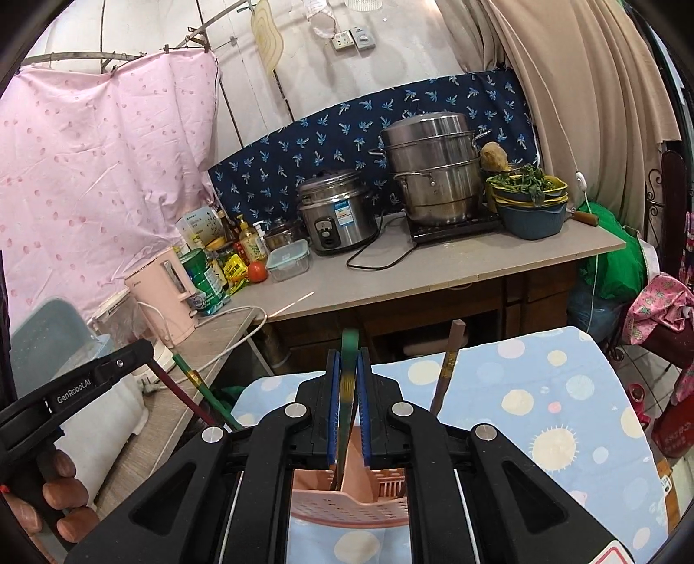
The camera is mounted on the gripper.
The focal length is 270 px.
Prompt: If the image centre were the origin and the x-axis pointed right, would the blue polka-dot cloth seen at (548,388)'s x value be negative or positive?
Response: positive

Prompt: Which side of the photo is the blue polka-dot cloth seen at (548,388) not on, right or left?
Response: left

